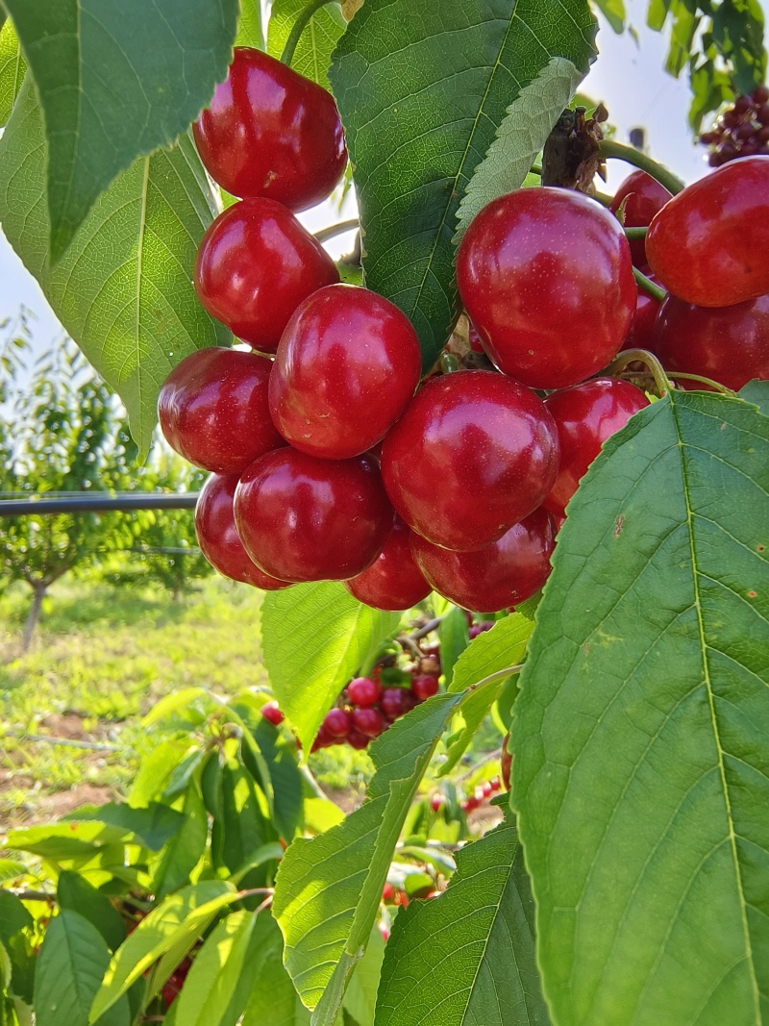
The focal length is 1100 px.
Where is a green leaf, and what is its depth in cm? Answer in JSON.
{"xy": [353, 863], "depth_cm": 20.1}
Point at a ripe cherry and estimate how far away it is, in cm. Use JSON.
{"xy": [547, 285], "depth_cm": 14.4}
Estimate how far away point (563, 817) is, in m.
0.130
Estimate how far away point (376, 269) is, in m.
0.154
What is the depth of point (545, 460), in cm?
14.4
